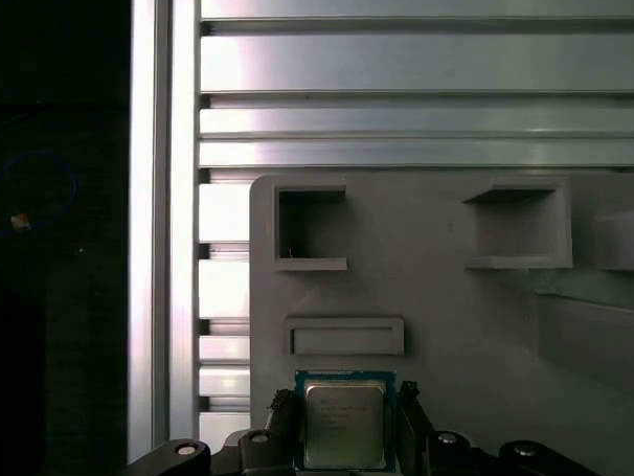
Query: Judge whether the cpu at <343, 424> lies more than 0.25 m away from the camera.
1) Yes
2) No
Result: 2
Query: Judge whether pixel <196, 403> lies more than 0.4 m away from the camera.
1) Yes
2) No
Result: 2
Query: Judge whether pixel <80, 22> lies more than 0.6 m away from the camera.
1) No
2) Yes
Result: 2
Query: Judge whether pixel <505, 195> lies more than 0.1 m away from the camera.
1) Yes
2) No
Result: 1
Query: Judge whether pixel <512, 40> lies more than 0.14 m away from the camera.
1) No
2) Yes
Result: 2
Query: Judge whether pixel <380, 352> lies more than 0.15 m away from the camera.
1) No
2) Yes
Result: 2
